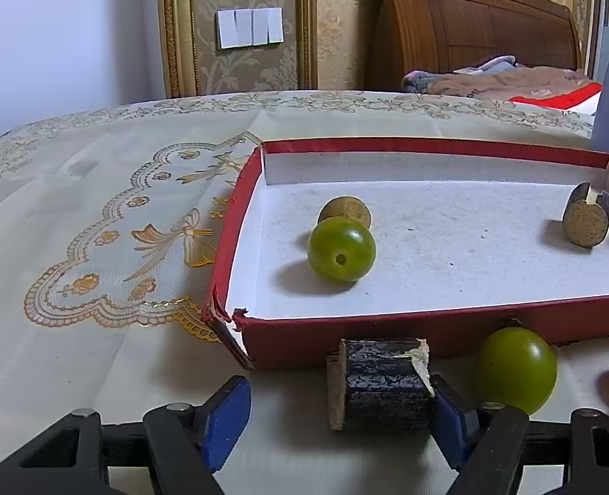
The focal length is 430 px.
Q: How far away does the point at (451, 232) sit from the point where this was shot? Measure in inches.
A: 10.5 inches
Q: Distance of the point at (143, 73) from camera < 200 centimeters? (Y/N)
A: Y
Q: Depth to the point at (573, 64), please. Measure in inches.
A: 80.1 inches
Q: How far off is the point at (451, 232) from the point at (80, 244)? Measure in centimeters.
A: 24.8 centimeters
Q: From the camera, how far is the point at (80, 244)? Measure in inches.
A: 10.8 inches
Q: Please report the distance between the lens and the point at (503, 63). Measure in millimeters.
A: 1434 millimeters
